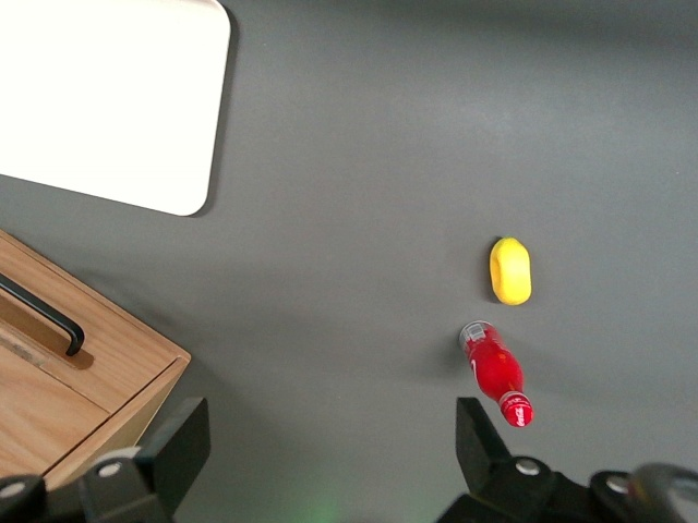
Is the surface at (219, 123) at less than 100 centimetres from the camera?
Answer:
Yes
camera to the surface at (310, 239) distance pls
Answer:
Roughly 55.8 centimetres
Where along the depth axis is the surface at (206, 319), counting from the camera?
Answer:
Roughly 59.1 centimetres
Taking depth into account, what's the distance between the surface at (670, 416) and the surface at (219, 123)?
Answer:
Roughly 73.6 centimetres
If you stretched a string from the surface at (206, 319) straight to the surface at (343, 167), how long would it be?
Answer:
Roughly 28.6 centimetres
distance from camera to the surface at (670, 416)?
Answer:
Roughly 59.0 centimetres
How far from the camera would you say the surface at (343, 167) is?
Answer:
Roughly 53.5 centimetres
